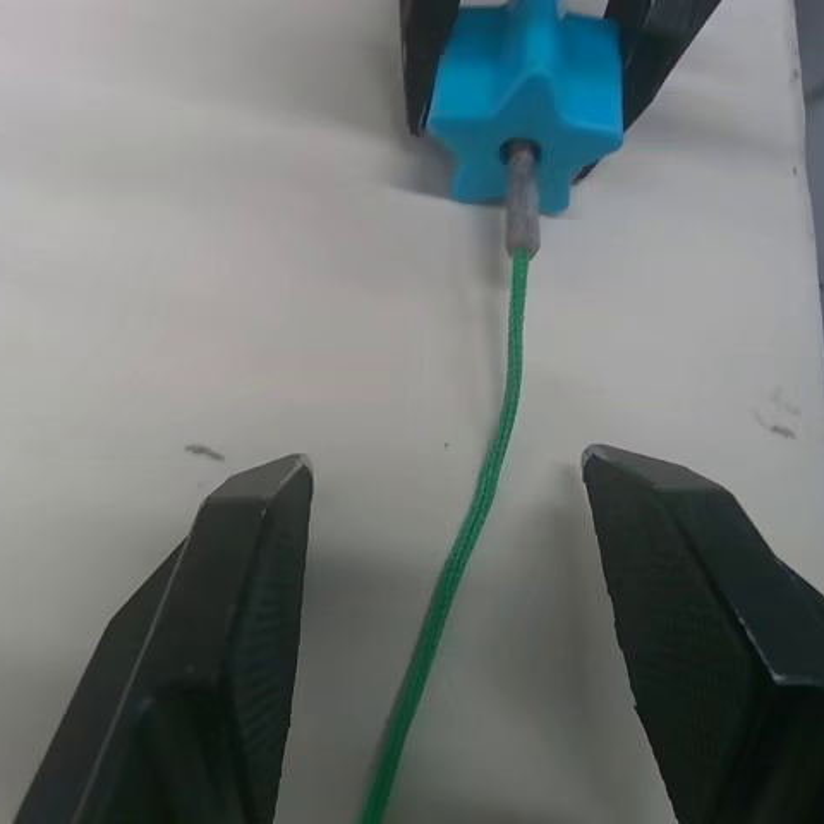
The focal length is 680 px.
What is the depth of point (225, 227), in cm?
12.3
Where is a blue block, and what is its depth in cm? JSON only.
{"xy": [529, 72], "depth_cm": 10.4}
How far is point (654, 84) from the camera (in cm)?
11.9
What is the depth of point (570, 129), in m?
0.110
